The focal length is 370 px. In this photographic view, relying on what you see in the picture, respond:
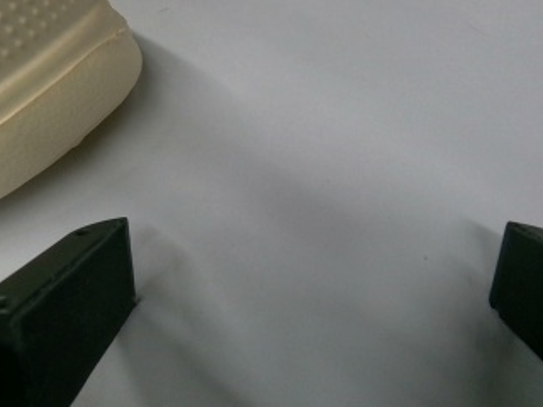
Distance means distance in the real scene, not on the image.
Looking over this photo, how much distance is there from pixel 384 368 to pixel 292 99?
92mm

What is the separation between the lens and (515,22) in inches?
5.77

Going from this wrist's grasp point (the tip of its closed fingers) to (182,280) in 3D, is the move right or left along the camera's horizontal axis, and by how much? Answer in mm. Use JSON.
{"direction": "left", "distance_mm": 35}

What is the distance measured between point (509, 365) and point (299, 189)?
7.5cm

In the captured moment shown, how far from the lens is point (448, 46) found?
142 millimetres

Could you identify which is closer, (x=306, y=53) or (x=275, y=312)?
(x=275, y=312)

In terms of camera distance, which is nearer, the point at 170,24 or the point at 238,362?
the point at 238,362

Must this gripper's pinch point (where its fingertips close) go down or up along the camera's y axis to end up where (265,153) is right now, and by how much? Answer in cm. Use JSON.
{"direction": "up", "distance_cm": 2.3}

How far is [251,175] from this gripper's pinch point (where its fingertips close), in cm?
2.4

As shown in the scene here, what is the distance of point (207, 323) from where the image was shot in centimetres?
10.1

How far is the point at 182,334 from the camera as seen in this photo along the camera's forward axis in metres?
0.100

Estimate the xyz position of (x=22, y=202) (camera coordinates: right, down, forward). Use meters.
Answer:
(-0.080, 0.000, 0.119)

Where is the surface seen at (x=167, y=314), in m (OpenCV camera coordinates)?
(-0.029, 0.031, 0.103)

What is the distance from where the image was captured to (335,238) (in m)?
0.111

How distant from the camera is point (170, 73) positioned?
14.0 centimetres

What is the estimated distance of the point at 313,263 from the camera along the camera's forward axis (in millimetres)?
108

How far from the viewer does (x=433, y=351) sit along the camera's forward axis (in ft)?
0.317

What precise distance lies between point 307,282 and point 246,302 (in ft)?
0.060

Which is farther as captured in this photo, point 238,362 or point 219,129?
point 219,129

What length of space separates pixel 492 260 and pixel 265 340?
0.229 ft

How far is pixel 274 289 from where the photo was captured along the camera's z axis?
4.13 inches

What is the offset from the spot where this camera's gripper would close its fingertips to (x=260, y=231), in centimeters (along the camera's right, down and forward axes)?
(-1.3, 0.2, 0.0)

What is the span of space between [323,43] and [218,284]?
101 millimetres

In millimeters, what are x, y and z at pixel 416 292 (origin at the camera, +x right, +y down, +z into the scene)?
(41, 25, 103)

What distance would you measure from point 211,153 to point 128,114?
0.035 m
